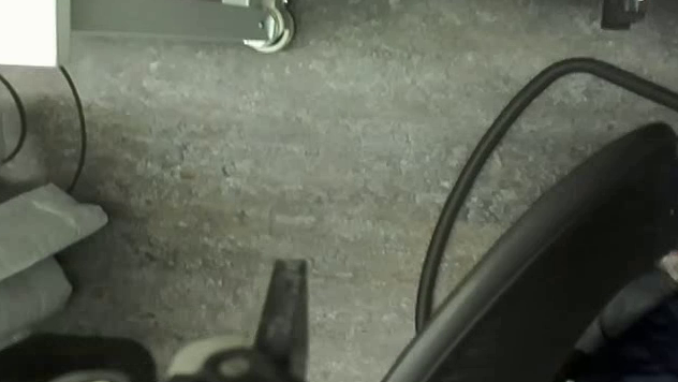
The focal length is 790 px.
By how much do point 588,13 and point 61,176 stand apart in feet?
3.39

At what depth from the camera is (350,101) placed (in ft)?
4.58

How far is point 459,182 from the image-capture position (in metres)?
1.36

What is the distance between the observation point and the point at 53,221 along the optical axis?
1.34 meters

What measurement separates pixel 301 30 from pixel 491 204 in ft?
1.49

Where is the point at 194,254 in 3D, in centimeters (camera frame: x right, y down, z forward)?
(-27.4, 12.1, 150.9)

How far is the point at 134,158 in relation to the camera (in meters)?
1.52

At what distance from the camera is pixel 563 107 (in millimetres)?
1297

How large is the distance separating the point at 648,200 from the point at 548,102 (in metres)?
0.84

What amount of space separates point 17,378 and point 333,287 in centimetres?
56.1

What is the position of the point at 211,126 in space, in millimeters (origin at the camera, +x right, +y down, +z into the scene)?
(-236, -121, 1472)

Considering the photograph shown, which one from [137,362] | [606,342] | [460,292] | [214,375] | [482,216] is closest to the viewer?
[214,375]

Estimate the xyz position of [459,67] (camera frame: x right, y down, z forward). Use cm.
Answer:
(20.6, -21.2, 133.5)

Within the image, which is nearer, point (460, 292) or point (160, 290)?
point (460, 292)

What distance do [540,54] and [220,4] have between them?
1.755 feet

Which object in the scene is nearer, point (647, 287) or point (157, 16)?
point (647, 287)

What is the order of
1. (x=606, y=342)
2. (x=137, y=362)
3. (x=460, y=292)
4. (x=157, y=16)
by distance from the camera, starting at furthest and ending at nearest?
(x=137, y=362), (x=157, y=16), (x=606, y=342), (x=460, y=292)

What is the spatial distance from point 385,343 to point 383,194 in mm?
274

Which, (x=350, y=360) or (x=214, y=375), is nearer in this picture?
(x=214, y=375)

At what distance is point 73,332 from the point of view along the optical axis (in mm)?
1592

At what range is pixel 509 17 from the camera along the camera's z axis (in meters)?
1.30

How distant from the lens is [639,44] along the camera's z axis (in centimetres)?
125.1

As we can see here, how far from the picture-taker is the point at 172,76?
148.2 cm
